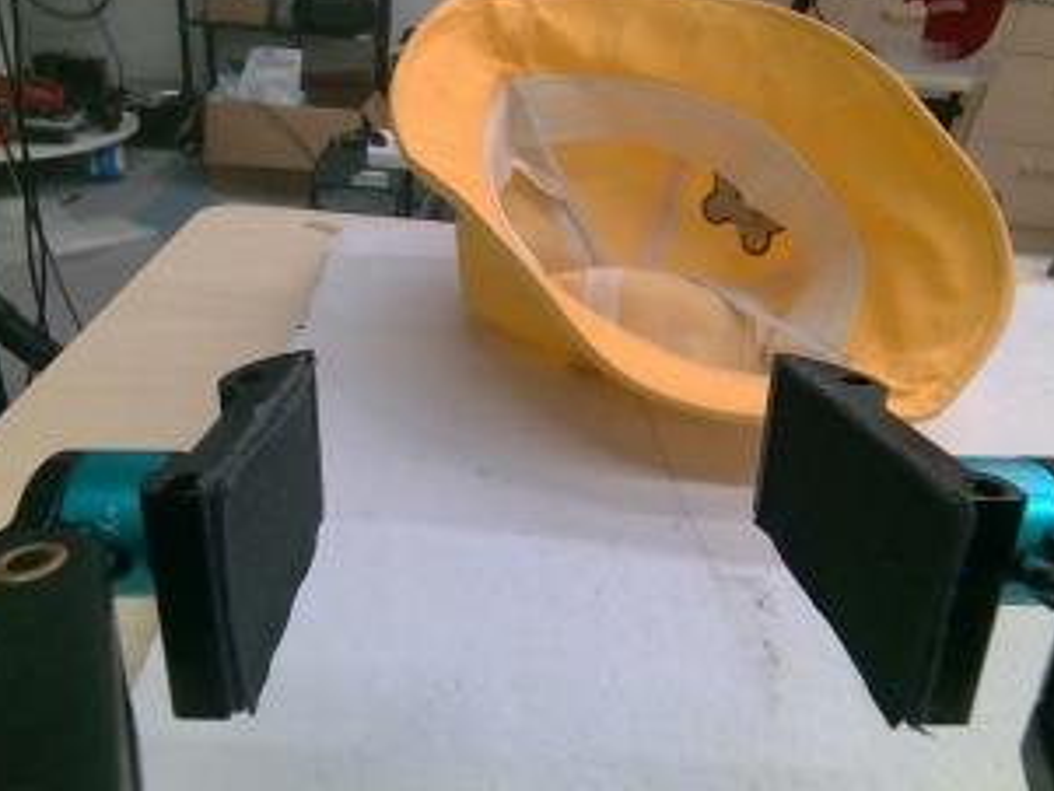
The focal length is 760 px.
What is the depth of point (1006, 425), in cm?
29.3
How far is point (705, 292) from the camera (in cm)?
30.5
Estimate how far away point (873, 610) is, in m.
0.082
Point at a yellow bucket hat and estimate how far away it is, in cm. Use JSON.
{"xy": [730, 211], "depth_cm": 35.5}
